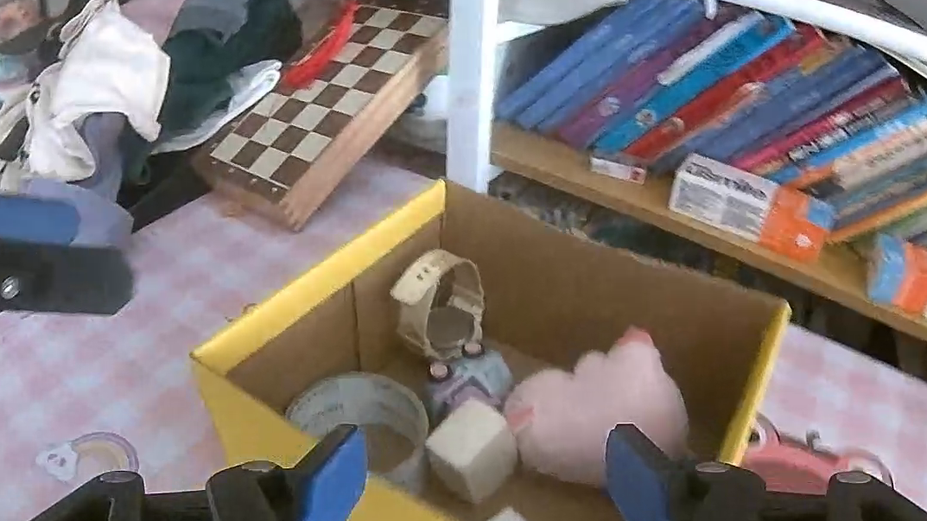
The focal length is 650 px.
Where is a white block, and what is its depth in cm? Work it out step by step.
Position in the image: (472, 451)
Opposite edges: (443, 482), (505, 421)
Span in the image = √((505 − 443)² + (482 − 421)²) = 87 px
Actual span ≈ 4.7 cm
Distance from the camera = focal length × actual span / span in the image = 650 × 4.7 / 87 = 35.1 cm
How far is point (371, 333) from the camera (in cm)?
40.7
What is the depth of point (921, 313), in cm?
45.6
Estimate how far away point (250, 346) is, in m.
0.310
